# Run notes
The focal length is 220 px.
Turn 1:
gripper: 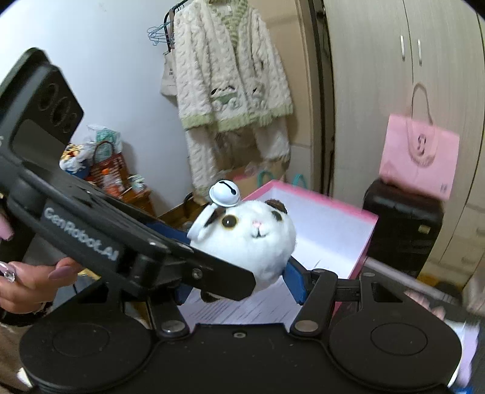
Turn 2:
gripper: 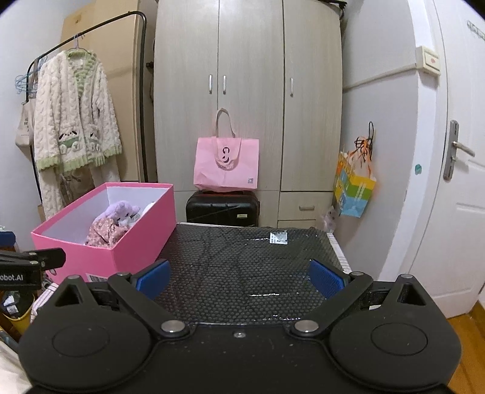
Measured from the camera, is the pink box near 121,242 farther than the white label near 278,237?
No
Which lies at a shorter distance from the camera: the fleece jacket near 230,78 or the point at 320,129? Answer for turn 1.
fleece jacket near 230,78
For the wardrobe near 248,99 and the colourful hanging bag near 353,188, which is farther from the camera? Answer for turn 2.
wardrobe
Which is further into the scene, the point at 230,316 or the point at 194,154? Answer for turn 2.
point at 194,154
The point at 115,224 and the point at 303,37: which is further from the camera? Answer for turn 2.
point at 303,37
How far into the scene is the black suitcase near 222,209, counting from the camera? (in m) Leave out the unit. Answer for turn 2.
1.076
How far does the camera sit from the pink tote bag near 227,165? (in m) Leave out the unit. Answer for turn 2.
1.097
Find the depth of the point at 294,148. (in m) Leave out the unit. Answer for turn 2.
1.199
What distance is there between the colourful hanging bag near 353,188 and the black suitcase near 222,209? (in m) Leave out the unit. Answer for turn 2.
0.601
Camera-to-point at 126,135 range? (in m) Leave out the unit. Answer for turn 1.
1.218
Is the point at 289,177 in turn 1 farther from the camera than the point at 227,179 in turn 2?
Yes
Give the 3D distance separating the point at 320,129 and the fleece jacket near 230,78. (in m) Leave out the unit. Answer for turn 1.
0.596
